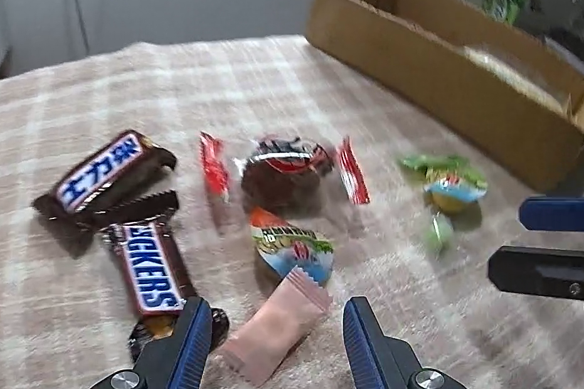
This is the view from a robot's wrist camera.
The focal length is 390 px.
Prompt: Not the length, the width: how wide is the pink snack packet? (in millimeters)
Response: 20

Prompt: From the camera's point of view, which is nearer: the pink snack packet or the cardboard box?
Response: pink snack packet

